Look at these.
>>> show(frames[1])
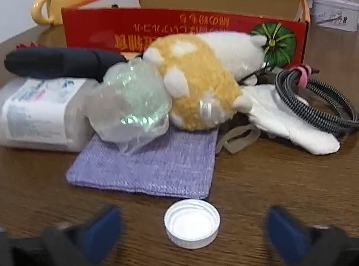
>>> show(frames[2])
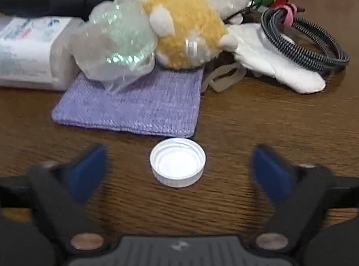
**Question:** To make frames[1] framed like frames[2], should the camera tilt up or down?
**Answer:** down

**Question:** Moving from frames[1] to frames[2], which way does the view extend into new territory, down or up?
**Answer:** down

